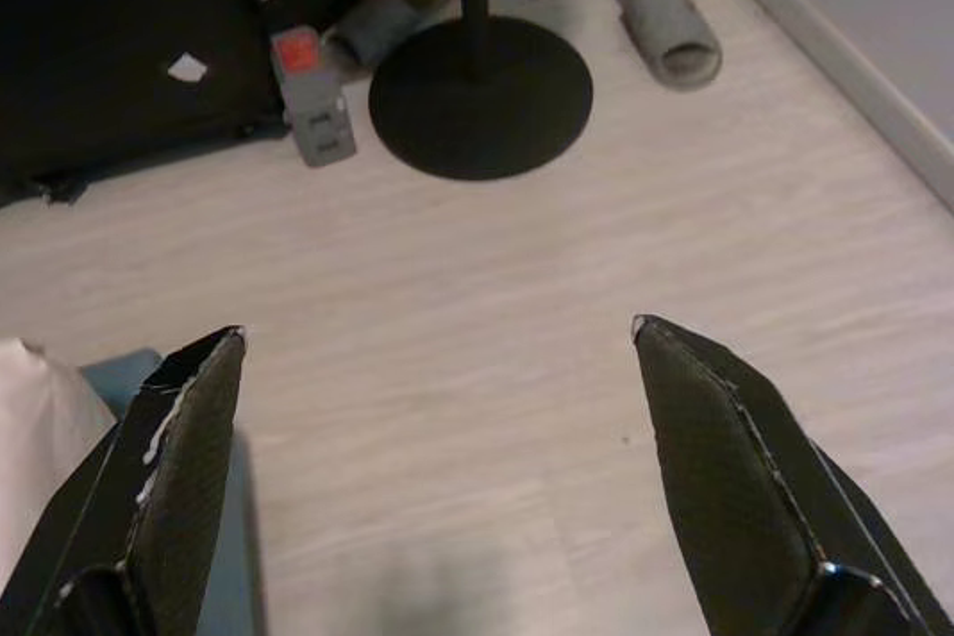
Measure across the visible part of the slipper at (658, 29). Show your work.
Actual span ≈ 9.7 cm
Endpoints: (636, 43), (696, 8)
Span in the image = √((696 - 636)² + (43 - 8)²) = 69 px
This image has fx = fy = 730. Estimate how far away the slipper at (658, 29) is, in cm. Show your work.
Distance from the camera = focal length × actual span / span in the image = 730 × 9.7 / 69 = 102.6 cm
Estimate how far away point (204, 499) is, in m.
0.092
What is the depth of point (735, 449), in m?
0.083
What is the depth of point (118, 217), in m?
1.045
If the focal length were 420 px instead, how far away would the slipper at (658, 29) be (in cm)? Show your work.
Distance from the camera = focal length × actual span / span in the image = 420 × 9.7 / 69 = 59.0 cm
